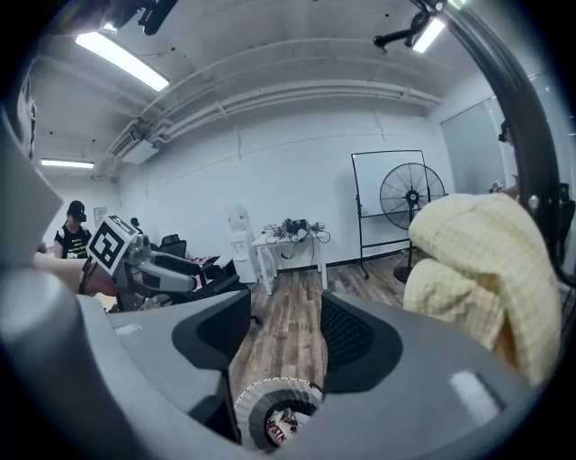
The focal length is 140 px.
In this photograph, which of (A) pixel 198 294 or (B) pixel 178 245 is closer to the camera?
(A) pixel 198 294

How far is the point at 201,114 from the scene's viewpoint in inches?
56.31

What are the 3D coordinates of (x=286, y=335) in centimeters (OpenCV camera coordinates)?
(0.4, 98.4, 103.2)

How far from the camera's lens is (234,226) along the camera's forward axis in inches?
79.68

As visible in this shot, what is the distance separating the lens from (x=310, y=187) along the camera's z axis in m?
2.00

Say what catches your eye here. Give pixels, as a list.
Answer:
- basket (274, 418)
- yellow garment (476, 269)

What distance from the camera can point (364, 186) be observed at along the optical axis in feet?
5.42

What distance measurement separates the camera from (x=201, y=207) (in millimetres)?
2207

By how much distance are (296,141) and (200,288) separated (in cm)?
235.5

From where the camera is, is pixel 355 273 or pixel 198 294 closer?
pixel 198 294

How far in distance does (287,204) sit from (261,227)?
56.4 cm

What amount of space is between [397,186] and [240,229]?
2217mm

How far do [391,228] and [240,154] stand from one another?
2.78m

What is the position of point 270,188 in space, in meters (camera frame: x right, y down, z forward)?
(-0.245, -0.601, 2.063)

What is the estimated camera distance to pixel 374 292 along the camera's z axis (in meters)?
1.32

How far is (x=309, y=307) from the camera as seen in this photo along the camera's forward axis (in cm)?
135.8

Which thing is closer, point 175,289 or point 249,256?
point 175,289

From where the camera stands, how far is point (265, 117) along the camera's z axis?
1.89 metres
